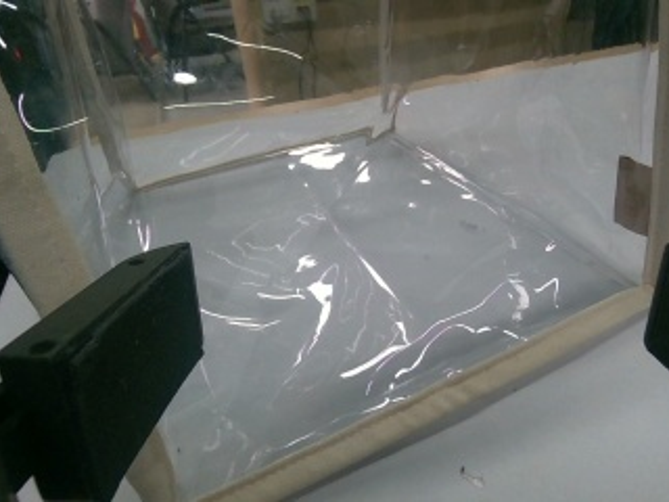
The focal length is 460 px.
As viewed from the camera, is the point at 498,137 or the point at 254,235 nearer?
the point at 254,235

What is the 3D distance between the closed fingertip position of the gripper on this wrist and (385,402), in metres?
0.08

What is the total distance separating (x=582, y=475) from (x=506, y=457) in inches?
0.87

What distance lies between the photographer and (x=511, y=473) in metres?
0.13

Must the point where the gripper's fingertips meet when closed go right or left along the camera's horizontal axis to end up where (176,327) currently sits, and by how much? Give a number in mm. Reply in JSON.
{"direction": "left", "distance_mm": 48}

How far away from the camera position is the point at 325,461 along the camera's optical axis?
14.0 cm

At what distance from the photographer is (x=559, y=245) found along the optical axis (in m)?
0.23

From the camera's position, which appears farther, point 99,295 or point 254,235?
point 254,235

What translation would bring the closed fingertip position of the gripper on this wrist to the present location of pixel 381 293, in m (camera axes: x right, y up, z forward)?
(0.002, -0.018, 0.100)

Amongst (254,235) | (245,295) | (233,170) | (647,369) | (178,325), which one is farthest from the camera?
(233,170)

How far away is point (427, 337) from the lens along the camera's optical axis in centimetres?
18.6

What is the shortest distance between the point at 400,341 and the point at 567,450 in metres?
0.07

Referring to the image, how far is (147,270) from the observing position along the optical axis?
8.0cm

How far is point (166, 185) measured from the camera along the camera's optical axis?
1.050 ft

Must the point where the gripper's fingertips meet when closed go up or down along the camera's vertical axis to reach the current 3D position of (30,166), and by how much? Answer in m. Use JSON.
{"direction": "up", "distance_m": 0.019}

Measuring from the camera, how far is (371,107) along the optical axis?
426 millimetres

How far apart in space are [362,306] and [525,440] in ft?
0.29

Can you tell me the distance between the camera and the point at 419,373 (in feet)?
0.57

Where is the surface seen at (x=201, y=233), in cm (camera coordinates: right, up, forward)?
(-7.5, 1.0, 26.6)

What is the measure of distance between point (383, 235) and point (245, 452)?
0.14m

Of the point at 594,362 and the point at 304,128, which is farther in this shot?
the point at 304,128

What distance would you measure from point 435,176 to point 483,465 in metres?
0.20

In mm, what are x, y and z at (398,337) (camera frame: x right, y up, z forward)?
(27, -36, 187)

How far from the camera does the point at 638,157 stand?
0.587 ft

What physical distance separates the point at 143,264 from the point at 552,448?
0.431ft

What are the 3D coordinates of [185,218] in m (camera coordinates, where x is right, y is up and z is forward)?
(-0.089, 0.020, 0.281)

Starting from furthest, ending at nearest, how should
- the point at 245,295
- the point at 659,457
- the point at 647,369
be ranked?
the point at 245,295, the point at 647,369, the point at 659,457
